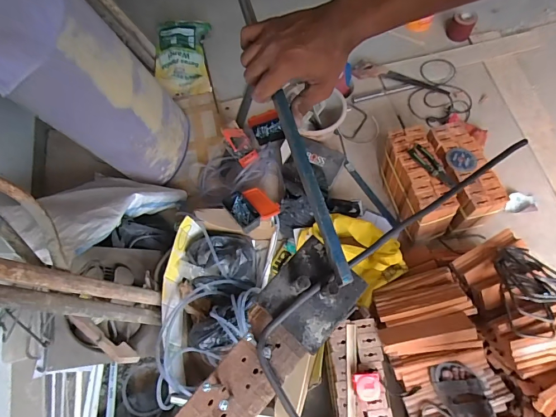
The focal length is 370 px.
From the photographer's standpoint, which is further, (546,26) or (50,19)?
(546,26)

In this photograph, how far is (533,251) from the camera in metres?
1.335

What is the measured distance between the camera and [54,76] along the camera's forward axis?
3.279 feet

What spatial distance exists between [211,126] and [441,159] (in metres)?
0.960

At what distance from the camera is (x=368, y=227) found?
121.2 centimetres

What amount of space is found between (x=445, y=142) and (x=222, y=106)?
95.0 centimetres

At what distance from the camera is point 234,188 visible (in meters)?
1.384

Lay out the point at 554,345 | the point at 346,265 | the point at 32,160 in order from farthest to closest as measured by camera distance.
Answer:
the point at 32,160 > the point at 554,345 > the point at 346,265

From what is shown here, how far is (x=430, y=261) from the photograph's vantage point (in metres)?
1.174

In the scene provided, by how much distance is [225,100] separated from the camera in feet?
5.442

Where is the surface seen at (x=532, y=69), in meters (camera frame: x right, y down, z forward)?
(1.142, -0.623, 1.654)

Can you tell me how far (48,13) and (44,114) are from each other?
0.274 metres

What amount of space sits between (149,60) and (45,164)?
0.666 m

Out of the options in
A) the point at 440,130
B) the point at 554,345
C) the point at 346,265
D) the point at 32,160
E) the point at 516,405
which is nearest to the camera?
the point at 346,265

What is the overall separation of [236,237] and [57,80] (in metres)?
0.691

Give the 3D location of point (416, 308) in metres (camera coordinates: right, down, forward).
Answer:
(0.379, 0.275, 1.009)

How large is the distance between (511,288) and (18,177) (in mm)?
1918

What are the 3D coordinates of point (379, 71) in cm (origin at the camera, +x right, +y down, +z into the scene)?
(46.7, -62.8, 168.8)

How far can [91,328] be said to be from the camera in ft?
3.546

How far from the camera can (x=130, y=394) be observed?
3.800 ft

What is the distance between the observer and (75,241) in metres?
1.029

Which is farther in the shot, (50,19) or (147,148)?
(147,148)
